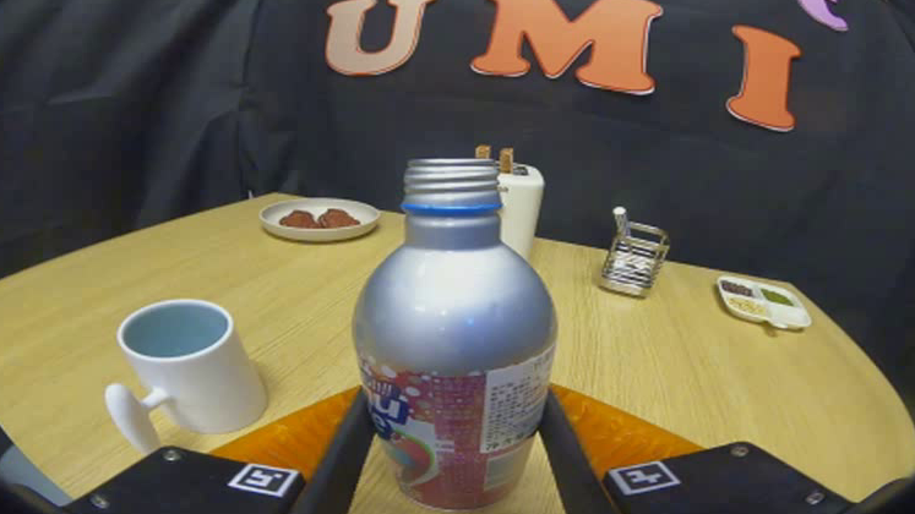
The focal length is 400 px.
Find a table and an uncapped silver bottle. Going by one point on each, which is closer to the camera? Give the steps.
Table: at (692, 373), depth ~ 32.4 cm
Uncapped silver bottle: at (453, 337), depth ~ 10.3 cm
Comparison: 10.3 < 32.4
Closer to the camera: uncapped silver bottle
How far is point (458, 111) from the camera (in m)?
0.775
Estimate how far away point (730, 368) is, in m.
0.326
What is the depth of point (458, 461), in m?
0.118
